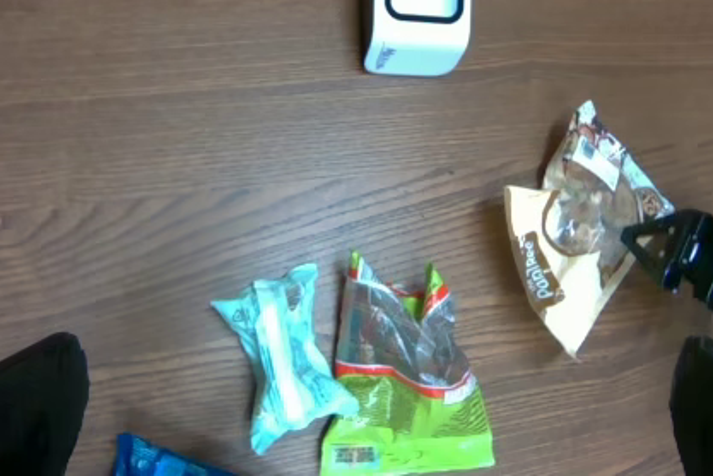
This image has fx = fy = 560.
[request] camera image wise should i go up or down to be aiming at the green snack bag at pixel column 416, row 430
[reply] down
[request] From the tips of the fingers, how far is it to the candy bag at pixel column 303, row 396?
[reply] 337 millimeters
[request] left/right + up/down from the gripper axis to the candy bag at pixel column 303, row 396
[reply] left by 50 millimeters, then down by 253 millimeters
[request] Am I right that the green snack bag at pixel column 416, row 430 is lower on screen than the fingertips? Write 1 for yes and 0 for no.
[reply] 1
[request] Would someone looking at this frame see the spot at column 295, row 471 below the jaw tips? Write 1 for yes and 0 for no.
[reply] 1
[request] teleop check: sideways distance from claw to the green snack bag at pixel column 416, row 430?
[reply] right by 34 millimeters
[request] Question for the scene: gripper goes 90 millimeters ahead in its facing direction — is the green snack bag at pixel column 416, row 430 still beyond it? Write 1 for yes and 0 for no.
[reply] 1
